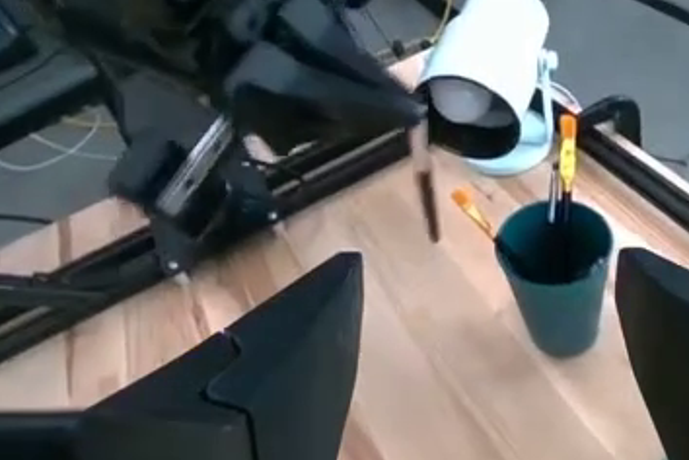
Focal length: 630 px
The off-center distance of the dark teal plastic cup from the gripper centerline is 4 inches to the right.
The dark teal plastic cup sits 19 inches from the camera.
